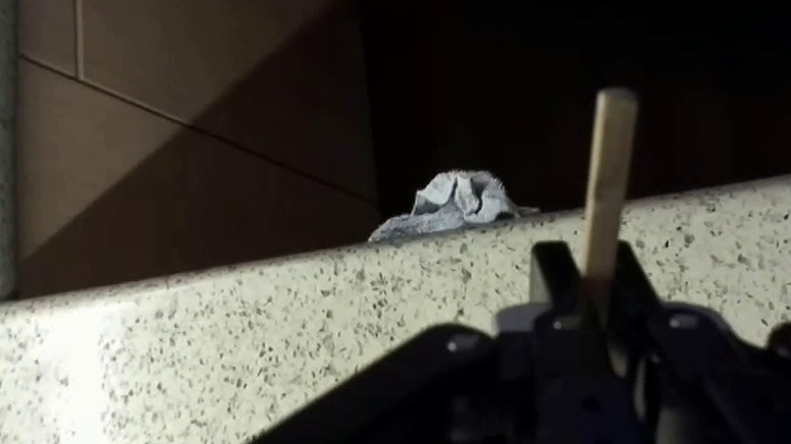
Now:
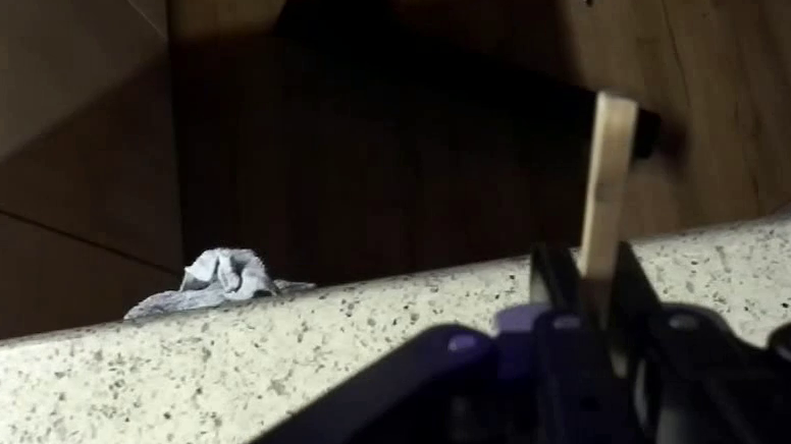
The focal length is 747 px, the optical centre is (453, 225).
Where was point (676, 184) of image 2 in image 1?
out of view
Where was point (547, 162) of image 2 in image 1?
[752, 81]
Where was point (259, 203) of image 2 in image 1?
[446, 132]
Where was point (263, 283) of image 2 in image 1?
[505, 205]
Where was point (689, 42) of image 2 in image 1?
out of view
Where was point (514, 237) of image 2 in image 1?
[709, 168]
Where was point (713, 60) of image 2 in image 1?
out of view
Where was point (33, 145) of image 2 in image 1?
[249, 78]
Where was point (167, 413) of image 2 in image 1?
hidden
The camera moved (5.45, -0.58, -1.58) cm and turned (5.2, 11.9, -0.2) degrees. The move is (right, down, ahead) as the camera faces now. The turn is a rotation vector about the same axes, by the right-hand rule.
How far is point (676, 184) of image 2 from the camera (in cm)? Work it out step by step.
In image 1: out of view, so can't triangulate
Depth: about 124.0 cm
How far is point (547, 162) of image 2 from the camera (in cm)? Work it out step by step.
In image 1: (752, 81)
Lens distortion: small
Corrected for the turn = (752, 81) rotated by (-5.2, -11.9, 0.2) degrees = (581, 157)
Shift in x = 581 - 547 = 34 px
Pixels from centre = 581 - 453 = 128 px
Depth = (focal length * move right - pixels from centre * move ahead) / shift = (747 * 5.45 - 128 * (-1.58)) / 34 = (4071.15 - (-202.24)) / 34 = 4273.39 / 34 = 125.7 cm
